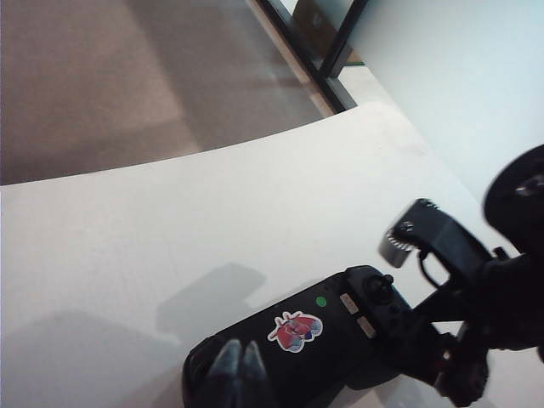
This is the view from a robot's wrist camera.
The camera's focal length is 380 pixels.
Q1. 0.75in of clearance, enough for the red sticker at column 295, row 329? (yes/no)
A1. No

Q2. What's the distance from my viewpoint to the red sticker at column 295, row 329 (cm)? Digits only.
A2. 33.3

